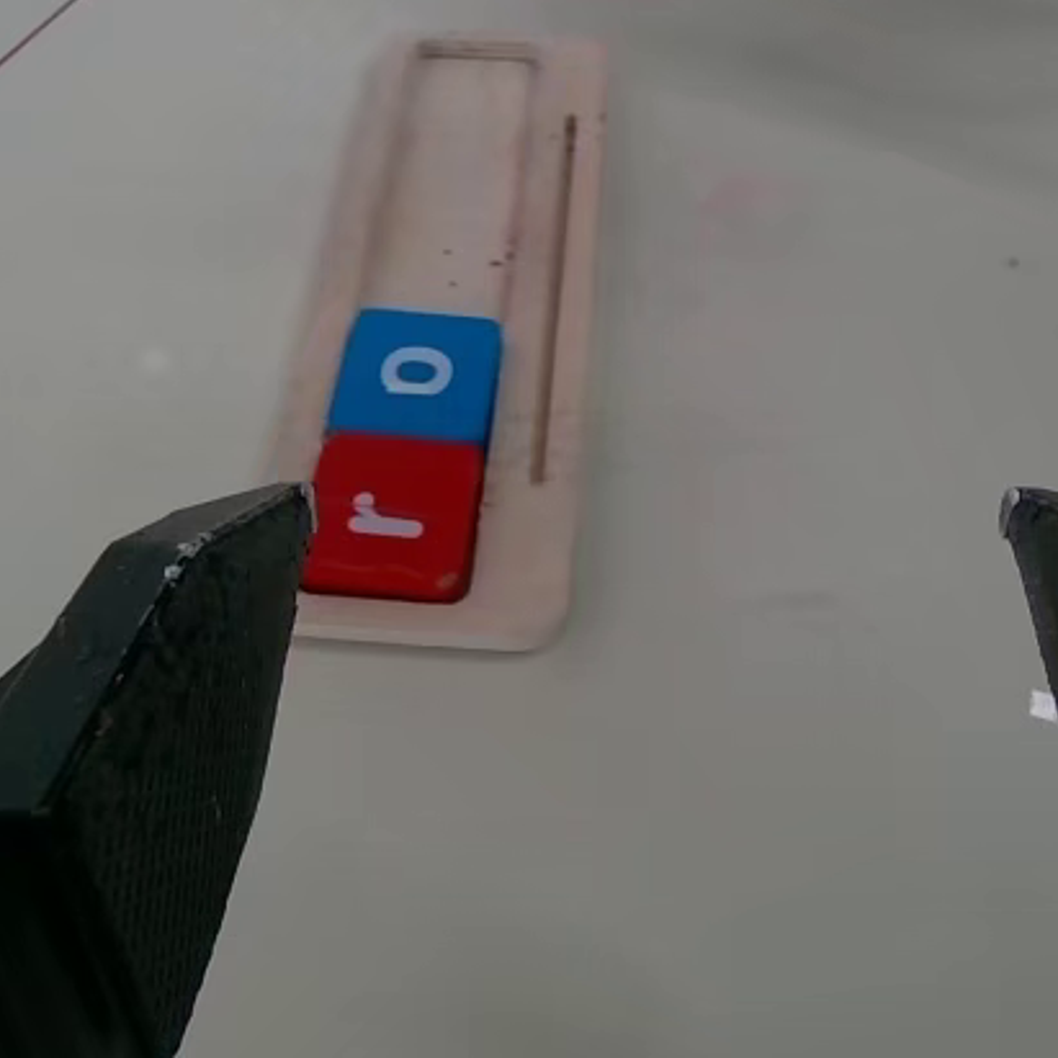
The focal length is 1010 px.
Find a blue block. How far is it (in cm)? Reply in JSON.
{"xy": [420, 369], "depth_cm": 19.5}
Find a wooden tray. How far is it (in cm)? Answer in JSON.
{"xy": [467, 207], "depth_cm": 22.5}
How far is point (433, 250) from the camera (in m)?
0.218
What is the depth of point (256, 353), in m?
0.199
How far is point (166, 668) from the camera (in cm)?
6.7
